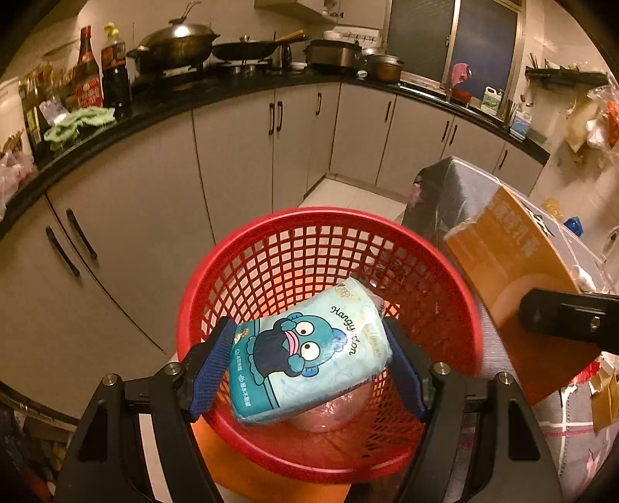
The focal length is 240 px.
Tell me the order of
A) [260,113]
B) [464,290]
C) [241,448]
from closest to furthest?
1. [241,448]
2. [464,290]
3. [260,113]

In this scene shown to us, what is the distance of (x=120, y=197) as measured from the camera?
0.372 meters

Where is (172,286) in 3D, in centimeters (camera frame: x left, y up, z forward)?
(41.0, -8.7, 63.7)

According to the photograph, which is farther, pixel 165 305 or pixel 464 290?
pixel 165 305

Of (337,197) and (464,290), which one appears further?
(337,197)

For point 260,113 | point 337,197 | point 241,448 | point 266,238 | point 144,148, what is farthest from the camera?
point 337,197

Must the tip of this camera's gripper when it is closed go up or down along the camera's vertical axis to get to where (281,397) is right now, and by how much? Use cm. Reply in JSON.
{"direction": "down", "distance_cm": 1.9}

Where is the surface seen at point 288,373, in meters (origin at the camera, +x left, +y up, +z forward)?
(0.008, -0.046, 0.085)

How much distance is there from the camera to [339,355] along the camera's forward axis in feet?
0.293

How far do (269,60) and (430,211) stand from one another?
102.6cm

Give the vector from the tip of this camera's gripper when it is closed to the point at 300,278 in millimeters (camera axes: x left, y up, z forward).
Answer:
(7, 13, 114)

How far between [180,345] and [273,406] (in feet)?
0.230

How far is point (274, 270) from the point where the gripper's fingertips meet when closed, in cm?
10.5

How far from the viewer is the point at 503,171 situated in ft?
3.405

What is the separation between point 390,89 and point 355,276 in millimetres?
1397

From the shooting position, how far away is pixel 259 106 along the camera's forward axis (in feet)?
2.214

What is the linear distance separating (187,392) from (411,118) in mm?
1548

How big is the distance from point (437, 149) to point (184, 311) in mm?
1545

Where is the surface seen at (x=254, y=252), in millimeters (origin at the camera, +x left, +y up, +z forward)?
(45, 4, 197)

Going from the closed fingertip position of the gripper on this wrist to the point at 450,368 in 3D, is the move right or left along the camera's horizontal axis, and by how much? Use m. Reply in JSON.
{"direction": "right", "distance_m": 0.053}

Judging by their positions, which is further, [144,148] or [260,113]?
[260,113]

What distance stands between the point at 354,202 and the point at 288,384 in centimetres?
152.1

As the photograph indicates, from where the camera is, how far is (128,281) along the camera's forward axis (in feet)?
1.521

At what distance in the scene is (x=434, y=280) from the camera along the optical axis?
0.588 feet

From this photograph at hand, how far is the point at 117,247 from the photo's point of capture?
405 mm

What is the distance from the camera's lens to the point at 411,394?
0.068 meters

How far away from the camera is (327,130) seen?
1300 millimetres
